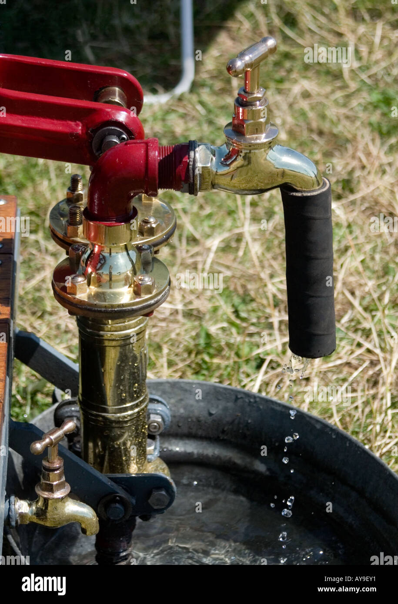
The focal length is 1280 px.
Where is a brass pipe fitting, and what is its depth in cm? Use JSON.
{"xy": [54, 491], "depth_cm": 128.9}
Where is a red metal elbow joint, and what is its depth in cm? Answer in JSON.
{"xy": [135, 177], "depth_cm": 122.9}
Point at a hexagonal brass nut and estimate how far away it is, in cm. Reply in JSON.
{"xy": [204, 167], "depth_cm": 122.2}
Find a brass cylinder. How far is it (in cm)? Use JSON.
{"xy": [113, 393], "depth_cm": 135.8}
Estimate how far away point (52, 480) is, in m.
1.29
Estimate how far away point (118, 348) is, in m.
1.33
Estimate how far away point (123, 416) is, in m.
1.37
